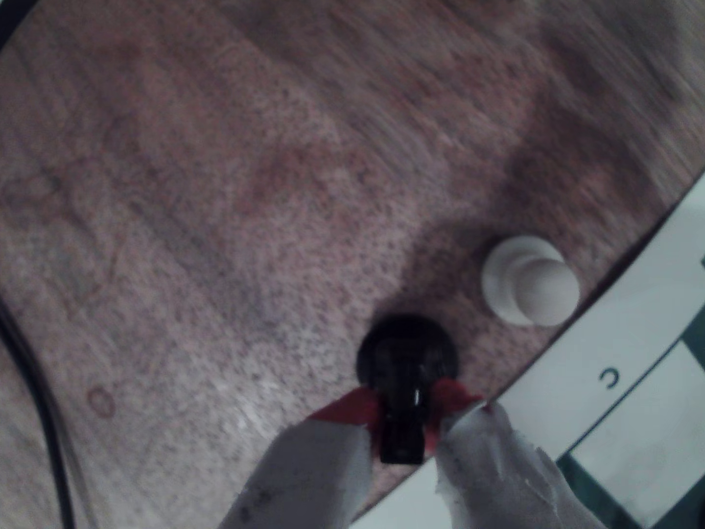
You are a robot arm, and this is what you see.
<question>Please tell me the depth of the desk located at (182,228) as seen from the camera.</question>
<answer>0.132 meters</answer>
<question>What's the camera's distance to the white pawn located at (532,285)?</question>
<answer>0.116 meters</answer>
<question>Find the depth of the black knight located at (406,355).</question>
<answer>0.118 meters</answer>
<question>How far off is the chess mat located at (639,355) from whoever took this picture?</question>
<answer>0.123 meters</answer>
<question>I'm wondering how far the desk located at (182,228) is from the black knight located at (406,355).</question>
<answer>0.057 meters</answer>
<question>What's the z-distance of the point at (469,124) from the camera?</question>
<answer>0.124 meters</answer>
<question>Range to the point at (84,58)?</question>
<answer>0.132 meters</answer>
